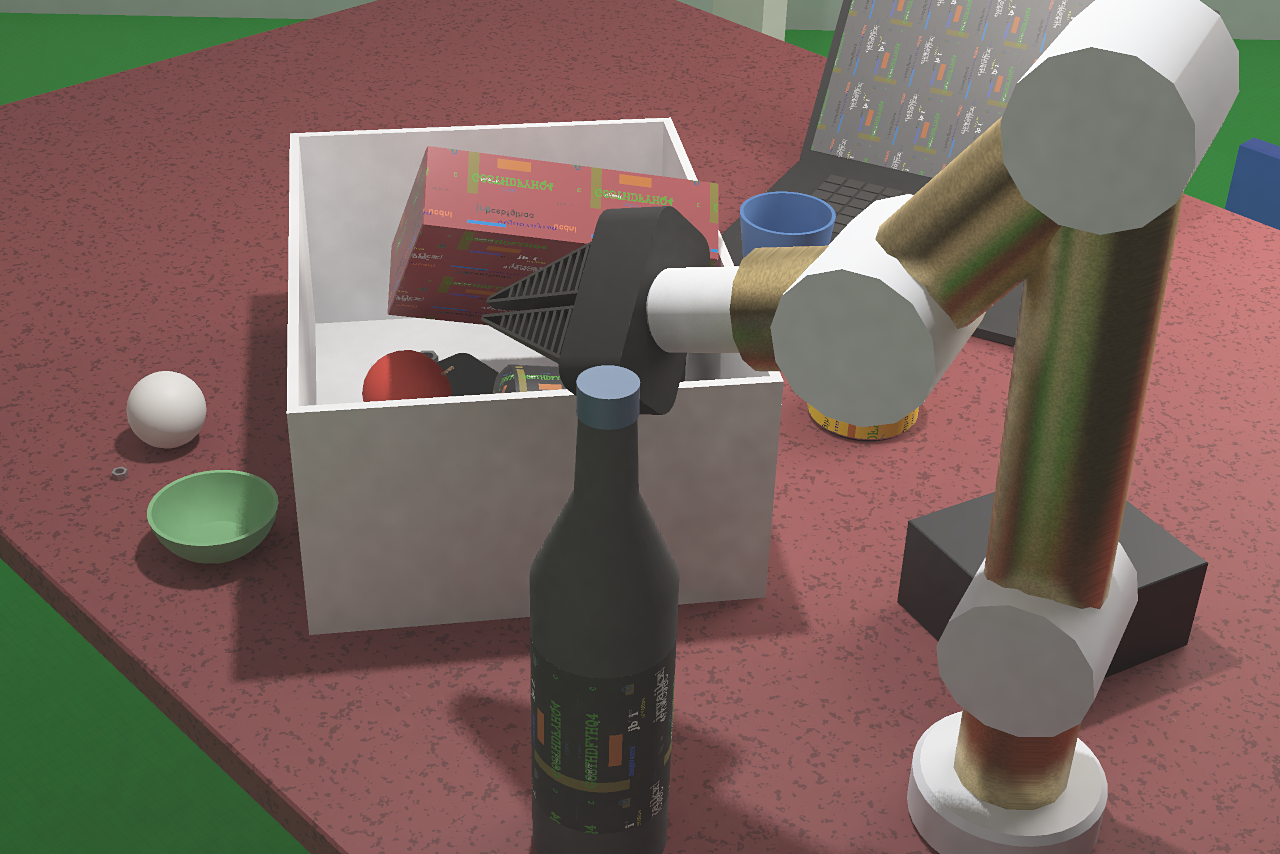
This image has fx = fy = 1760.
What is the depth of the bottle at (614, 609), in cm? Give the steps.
Physical size ≈ 7.4 cm
Opposite edges: (530, 609), (677, 609)
Apparent size = 677 - 530 = 147 px
Depth = focal length × physical size / apparent size = 1760 × 7.4 / 147 = 88.6 cm
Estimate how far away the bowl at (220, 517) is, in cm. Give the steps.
Physical size ≈ 8.5 cm
Opposite edges: (147, 517), (275, 517)
Apparent size = 275 - 147 = 128 px
Depth = focal length × physical size / apparent size = 1760 × 8.5 / 128 = 116.9 cm
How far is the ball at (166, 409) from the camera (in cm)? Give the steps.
Physical size ≈ 5.5 cm
Opposite edges: (126, 409), (205, 409)
Apparent size = 205 - 126 = 79 px
Depth = focal length × physical size / apparent size = 1760 × 5.5 / 79 = 122.5 cm
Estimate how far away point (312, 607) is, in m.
1.11
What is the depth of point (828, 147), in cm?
171.1
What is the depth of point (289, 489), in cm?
125.9
